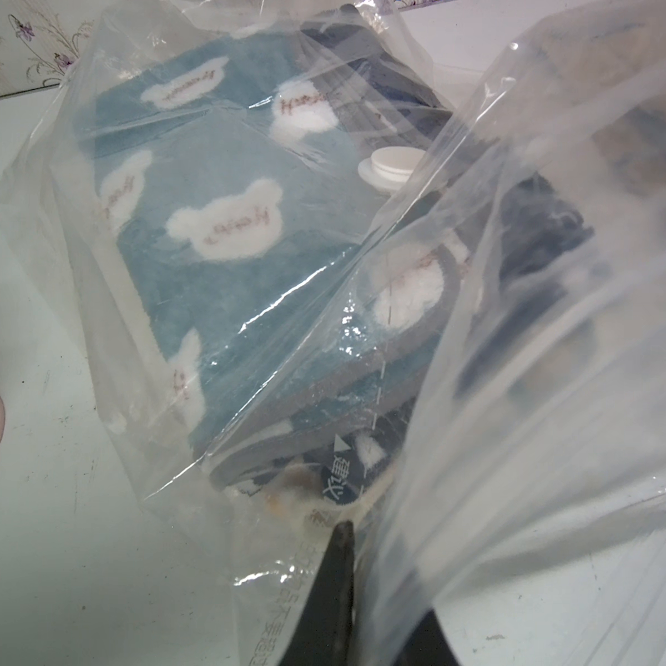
gripper to the folded blue blanket at column 217, row 231 move?? left right up down fwd back
Answer in a sentence. Move the gripper 85mm to the left, 40mm up and 146mm forward.
